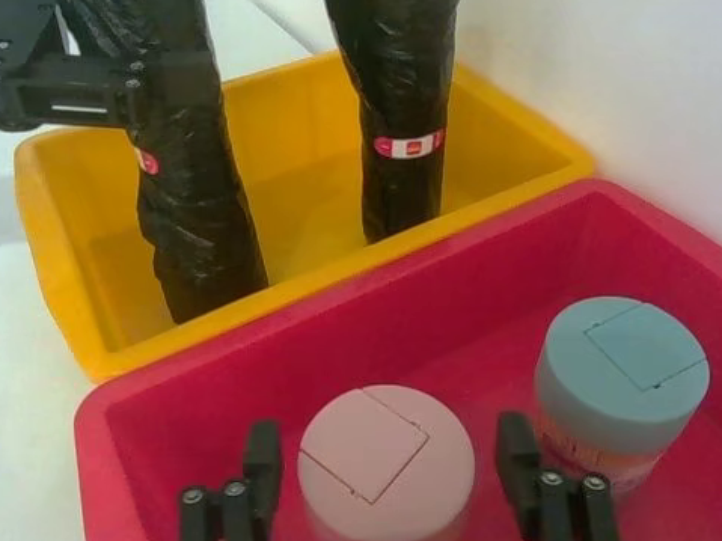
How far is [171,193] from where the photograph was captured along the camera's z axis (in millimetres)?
243

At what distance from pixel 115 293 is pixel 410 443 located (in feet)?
0.730

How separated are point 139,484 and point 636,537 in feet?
0.590

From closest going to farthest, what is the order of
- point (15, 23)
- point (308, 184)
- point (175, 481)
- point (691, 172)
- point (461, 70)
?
point (15, 23), point (175, 481), point (691, 172), point (461, 70), point (308, 184)

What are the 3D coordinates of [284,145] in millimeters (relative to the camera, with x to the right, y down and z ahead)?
(-49, -79, 382)

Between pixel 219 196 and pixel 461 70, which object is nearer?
pixel 219 196

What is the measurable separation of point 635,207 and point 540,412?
113 millimetres

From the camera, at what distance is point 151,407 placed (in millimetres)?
199

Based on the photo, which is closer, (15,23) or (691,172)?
(15,23)

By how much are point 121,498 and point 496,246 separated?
0.169m

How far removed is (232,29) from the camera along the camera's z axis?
0.568 metres

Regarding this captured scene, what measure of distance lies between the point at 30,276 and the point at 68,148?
83mm

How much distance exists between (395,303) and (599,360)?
0.274 ft

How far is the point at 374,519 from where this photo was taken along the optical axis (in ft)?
0.479

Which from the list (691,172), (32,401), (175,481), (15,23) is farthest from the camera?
(32,401)

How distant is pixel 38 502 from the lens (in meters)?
0.244

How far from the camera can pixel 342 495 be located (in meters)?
0.151

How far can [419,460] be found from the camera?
156 mm

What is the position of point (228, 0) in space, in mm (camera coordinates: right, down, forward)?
(-136, -277, 623)

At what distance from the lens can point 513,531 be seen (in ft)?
0.723

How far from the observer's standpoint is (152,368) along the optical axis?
7.81 inches

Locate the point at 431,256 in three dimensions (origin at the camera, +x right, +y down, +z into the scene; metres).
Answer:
(0.028, -0.005, 0.237)

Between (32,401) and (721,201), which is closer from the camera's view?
(721,201)
